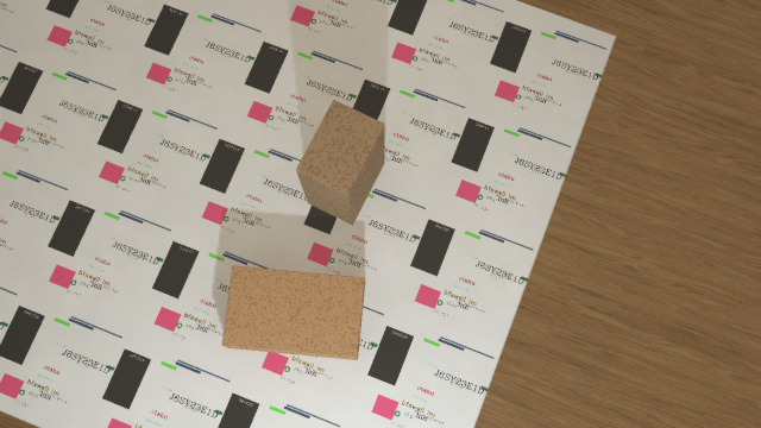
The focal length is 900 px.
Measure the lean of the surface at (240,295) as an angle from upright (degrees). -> 90 degrees
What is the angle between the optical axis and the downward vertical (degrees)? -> 12 degrees
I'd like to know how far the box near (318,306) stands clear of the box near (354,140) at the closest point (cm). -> 7.7 cm
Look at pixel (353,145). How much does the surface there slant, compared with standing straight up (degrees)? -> 90 degrees
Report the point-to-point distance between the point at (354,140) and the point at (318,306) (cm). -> 22.7 cm
